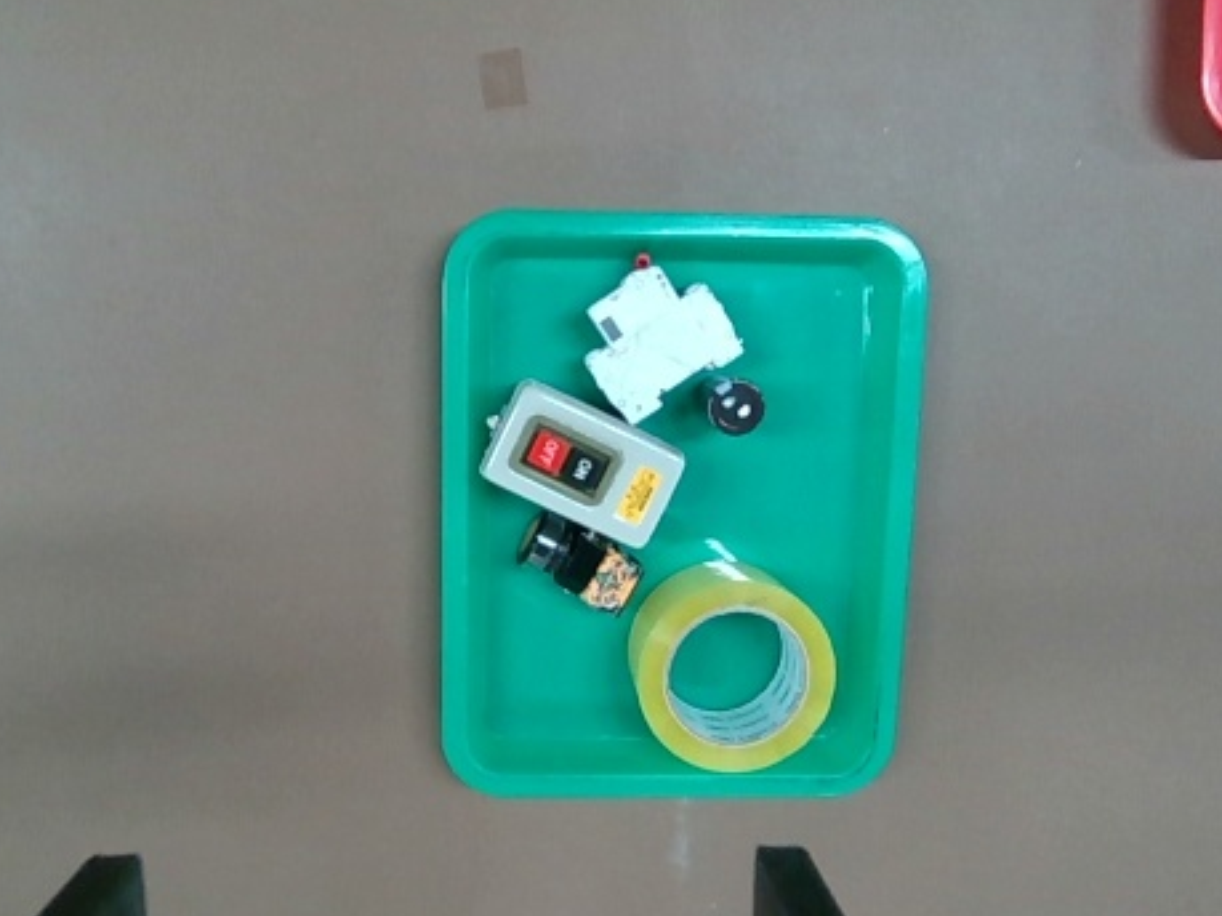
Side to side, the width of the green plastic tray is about 26.2 cm.
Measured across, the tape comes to 11.0 cm.
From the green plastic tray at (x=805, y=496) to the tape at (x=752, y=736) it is 14.1 cm.
